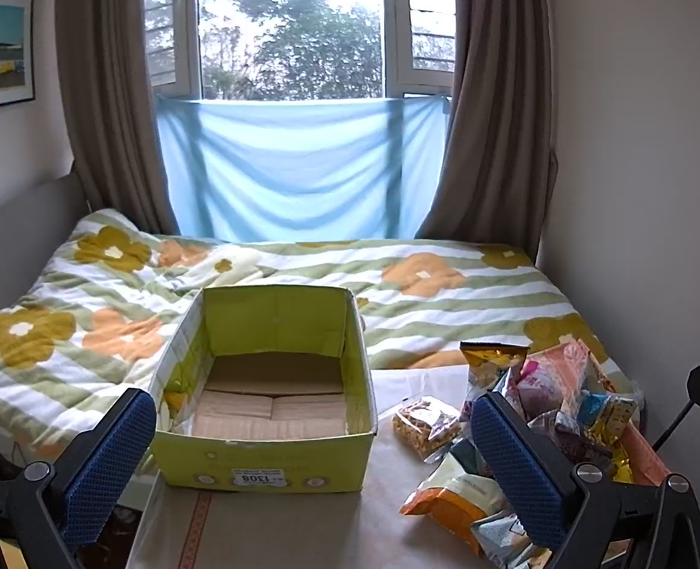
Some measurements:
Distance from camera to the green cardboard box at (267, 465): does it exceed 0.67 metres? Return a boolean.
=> False
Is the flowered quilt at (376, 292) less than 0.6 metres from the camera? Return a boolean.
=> False
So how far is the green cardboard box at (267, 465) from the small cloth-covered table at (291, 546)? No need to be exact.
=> 0.1 metres
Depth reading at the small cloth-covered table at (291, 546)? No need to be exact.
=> 0.4 metres
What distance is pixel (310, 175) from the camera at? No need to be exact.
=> 1.7 metres
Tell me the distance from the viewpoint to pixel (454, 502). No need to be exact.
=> 0.4 metres
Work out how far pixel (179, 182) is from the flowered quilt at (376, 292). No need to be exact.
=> 1.1 metres
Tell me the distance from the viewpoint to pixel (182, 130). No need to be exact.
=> 1.5 metres
